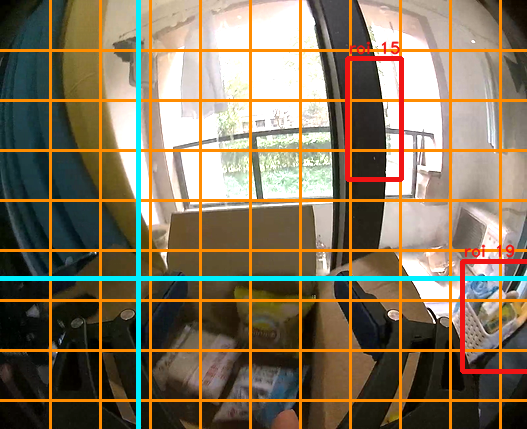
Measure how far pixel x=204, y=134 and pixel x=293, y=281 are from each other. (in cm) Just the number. 176
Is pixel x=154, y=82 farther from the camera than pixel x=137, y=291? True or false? True
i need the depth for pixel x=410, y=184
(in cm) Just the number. 156
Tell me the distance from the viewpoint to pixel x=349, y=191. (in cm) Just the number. 27
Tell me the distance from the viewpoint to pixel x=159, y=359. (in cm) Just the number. 25
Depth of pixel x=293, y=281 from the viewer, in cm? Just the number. 30
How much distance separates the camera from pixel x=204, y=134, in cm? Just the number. 173
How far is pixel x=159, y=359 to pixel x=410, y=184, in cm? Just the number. 216
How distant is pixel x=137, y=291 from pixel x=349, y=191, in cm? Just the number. 37
